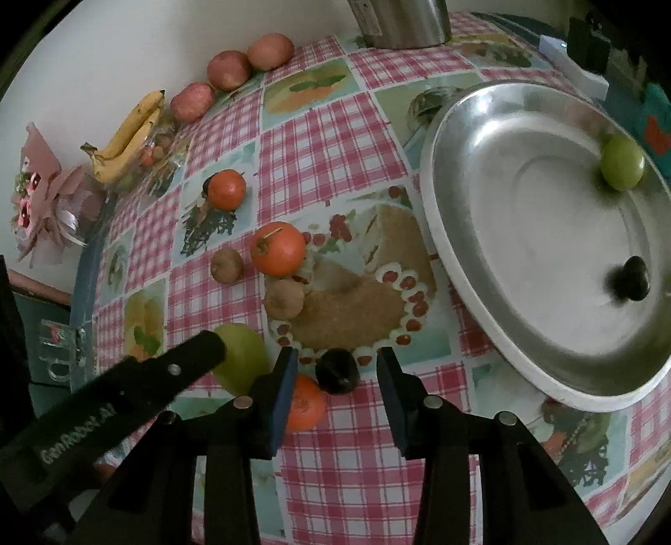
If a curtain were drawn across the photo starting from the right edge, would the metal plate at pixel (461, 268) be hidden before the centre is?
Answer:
yes
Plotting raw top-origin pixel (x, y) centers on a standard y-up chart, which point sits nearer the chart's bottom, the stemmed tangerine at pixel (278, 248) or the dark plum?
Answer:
the stemmed tangerine
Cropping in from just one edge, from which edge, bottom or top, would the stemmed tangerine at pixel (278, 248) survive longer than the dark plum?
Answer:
bottom
